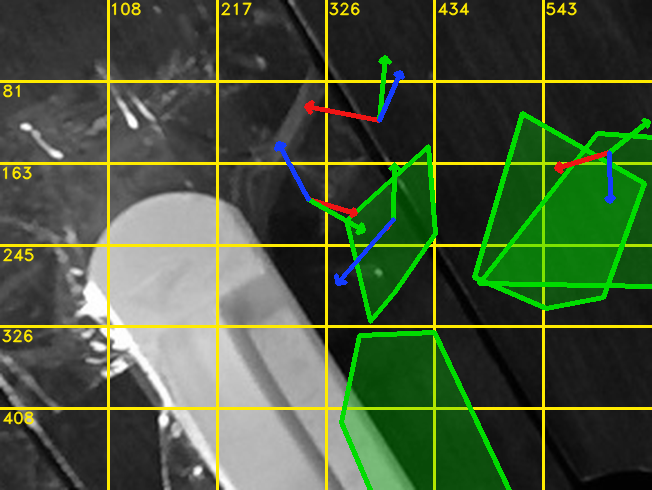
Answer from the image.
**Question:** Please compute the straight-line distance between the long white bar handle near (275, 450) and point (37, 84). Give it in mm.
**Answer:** 77 mm

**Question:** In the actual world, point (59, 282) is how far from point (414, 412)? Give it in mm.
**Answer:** 71 mm

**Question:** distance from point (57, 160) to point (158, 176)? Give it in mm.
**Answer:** 18 mm

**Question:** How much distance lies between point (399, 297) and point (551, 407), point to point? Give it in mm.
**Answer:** 41 mm

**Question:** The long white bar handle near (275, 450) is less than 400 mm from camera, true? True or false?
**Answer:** True

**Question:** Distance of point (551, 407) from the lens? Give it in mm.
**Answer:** 177 mm

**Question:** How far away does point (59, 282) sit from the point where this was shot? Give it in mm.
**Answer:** 171 mm

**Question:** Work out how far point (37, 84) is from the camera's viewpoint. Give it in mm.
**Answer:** 169 mm

